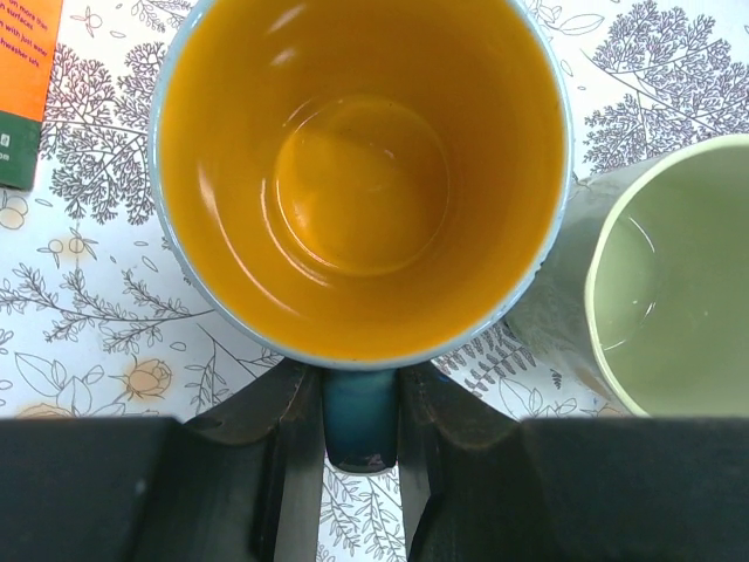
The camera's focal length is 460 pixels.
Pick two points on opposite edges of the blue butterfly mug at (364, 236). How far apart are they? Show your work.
True size ≈ 7.9 cm
Endpoints: (167, 236), (555, 236)
Size in the image = 555 - 167 = 388 px
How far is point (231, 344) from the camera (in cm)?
20.8
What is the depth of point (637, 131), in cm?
21.0
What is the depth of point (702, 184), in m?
0.150
